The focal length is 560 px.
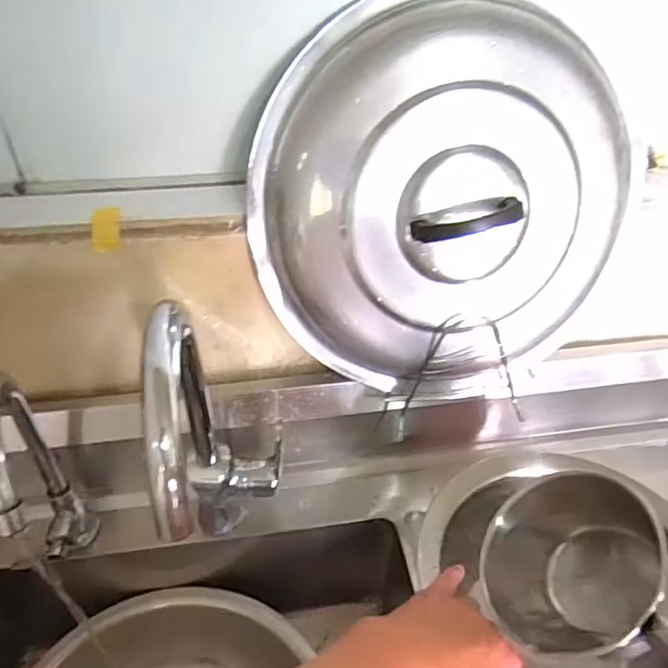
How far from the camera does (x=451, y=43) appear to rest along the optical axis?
0.475 m

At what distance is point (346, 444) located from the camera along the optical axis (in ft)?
2.320

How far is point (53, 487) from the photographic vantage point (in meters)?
0.581

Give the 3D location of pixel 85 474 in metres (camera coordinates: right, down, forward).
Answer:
(-0.315, 0.178, 0.693)

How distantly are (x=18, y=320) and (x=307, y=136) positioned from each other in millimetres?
341

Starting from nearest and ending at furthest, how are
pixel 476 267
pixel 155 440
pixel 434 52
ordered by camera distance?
pixel 155 440 → pixel 434 52 → pixel 476 267

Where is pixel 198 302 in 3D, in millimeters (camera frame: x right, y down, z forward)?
(-143, -33, 588)

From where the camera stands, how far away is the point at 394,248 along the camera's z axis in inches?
20.73

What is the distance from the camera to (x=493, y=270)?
1.767ft

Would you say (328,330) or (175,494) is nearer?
(175,494)

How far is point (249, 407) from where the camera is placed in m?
0.633

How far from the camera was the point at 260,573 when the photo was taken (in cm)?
77.9

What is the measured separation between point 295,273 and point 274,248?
0.031 m

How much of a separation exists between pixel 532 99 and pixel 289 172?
218 mm

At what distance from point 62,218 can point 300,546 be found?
0.524 m

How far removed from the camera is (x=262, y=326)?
619 mm

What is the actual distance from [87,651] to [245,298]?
454mm

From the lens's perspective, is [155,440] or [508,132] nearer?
[155,440]

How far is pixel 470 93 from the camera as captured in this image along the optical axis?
0.494 meters

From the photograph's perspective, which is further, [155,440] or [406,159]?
[406,159]

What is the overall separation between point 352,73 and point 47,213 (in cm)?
31.8

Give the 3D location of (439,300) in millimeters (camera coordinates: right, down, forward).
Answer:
(101, -32, 548)

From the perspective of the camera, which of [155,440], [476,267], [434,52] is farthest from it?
[476,267]
